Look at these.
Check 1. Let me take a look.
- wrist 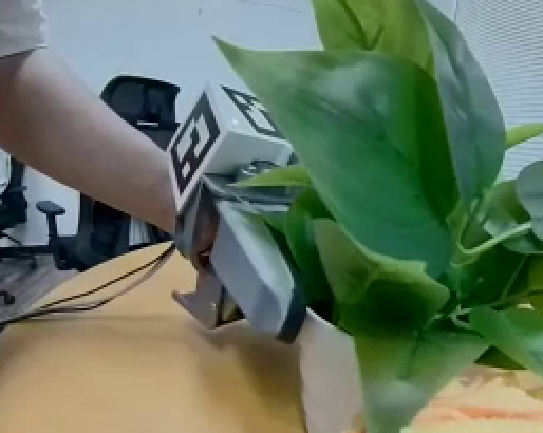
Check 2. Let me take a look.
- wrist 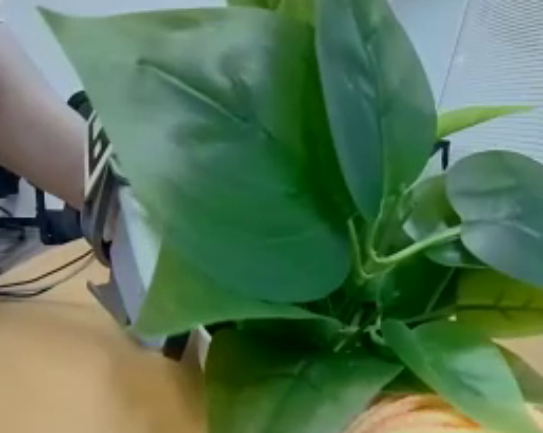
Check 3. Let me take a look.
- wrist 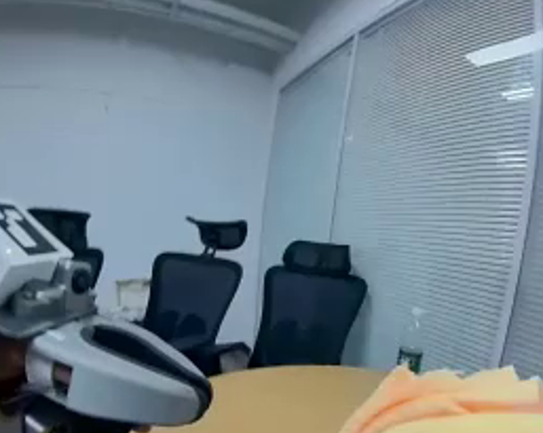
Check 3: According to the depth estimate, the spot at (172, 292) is 1.57 m from the camera.
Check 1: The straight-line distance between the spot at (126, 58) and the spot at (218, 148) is 2.97 m.
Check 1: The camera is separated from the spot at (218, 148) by 0.20 m.
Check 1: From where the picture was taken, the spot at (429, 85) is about 0.11 m away.
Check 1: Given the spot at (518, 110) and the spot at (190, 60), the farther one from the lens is the spot at (190, 60).
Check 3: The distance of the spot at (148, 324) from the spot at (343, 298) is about 0.97 m.
